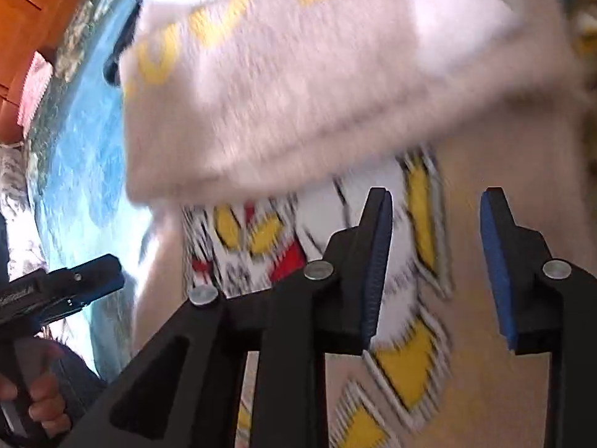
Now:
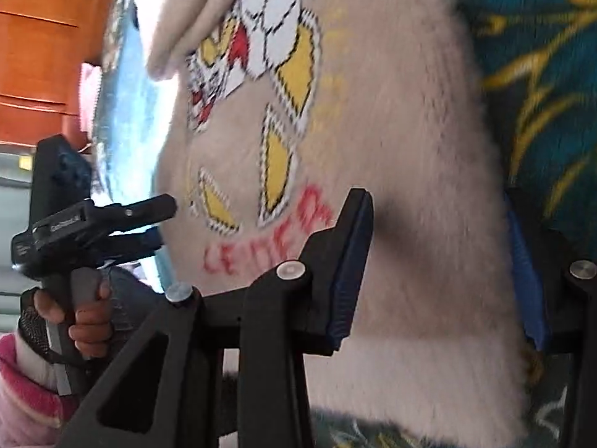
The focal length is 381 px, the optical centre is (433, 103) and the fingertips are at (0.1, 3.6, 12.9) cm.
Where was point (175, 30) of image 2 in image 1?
[179, 181]
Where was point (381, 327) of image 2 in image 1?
out of view
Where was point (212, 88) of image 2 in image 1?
[236, 286]
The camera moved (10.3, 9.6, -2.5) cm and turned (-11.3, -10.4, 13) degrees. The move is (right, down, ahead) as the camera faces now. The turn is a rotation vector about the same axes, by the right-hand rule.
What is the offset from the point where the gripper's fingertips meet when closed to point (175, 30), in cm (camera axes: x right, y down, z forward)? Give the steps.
Same point in image 1: (179, 181)
Lens distortion: too large to triangulate
Depth by eye ≈ 25.9 cm
Right of the camera ≈ -21.4 cm
Down from the camera ≈ -6.0 cm
From the fingertips = (right, down, depth) - fingertips = (-21.4, -6.0, 25.9) - (0.1, 3.6, 12.9) = (-21.5, -9.6, 13.0) cm
Would closing now pinch that exact spot? no
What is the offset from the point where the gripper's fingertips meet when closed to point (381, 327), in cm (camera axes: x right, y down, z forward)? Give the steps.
Same point in image 1: out of view, so can't triangulate
Depth by eye ≈ 12.8 cm
Right of the camera ≈ -2.0 cm
Down from the camera ≈ 8.7 cm
From the fingertips = (right, down, depth) - fingertips = (-2.0, 8.7, 12.8) - (0.1, 3.6, 12.9) = (-2.1, 5.1, -0.1) cm
Would closing now pinch that exact spot? no
